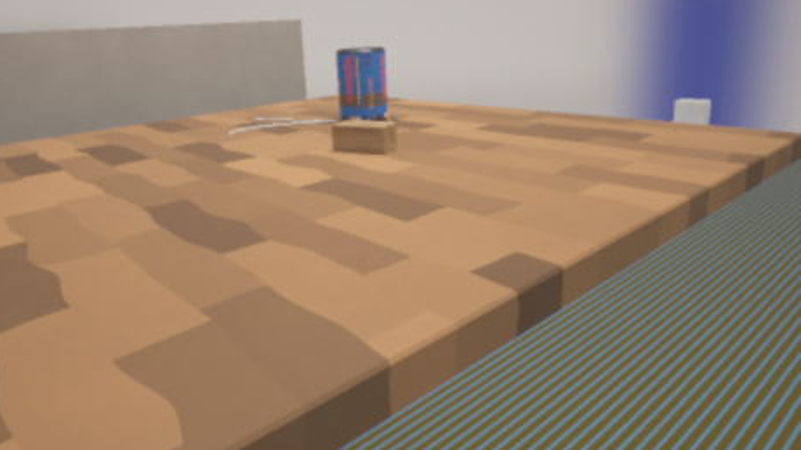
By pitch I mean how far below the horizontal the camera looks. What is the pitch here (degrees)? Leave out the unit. 20
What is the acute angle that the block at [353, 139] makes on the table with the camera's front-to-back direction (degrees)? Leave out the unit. 64
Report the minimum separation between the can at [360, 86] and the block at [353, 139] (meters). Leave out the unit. 0.145
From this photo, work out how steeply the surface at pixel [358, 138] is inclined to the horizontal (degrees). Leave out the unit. 90
